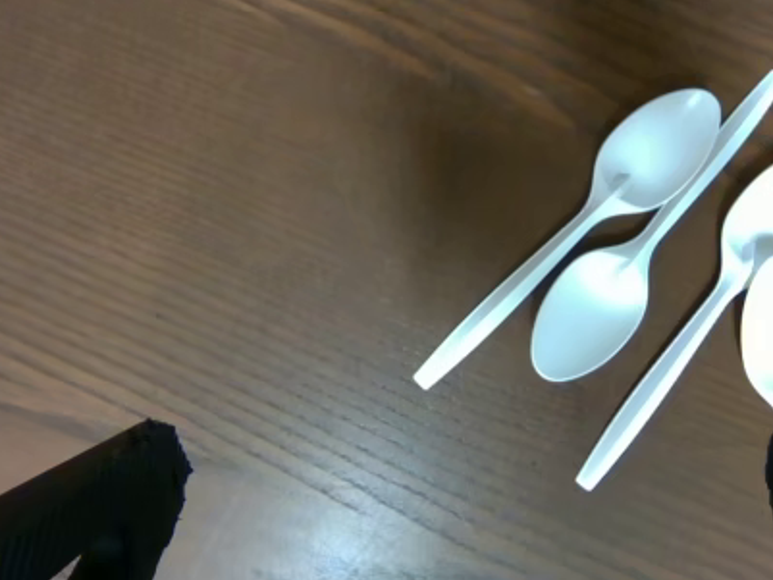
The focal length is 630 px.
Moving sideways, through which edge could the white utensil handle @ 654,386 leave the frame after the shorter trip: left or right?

right

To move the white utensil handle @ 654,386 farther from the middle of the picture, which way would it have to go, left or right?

right

